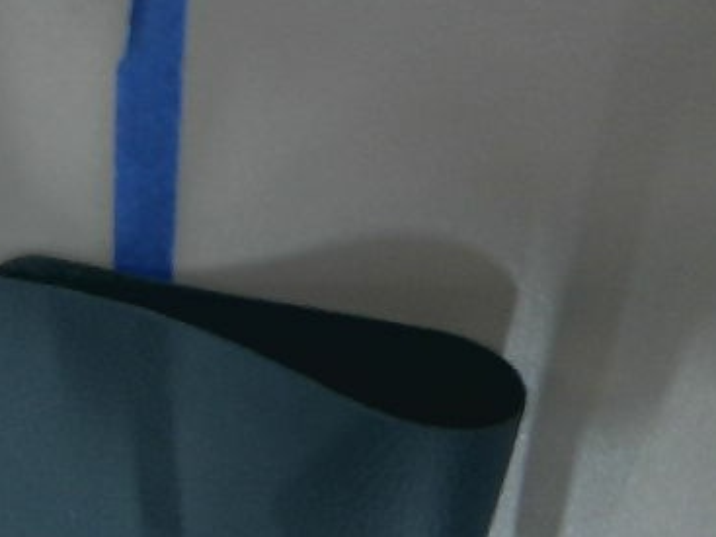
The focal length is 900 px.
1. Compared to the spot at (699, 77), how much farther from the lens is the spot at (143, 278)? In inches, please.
0.8 inches
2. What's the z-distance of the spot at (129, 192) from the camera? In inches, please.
5.5 inches
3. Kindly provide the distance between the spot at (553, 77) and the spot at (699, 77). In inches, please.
0.8 inches
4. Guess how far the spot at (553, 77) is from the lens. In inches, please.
5.0 inches
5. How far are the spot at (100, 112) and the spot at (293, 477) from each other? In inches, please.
2.5 inches
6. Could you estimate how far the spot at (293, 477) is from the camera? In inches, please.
5.6 inches
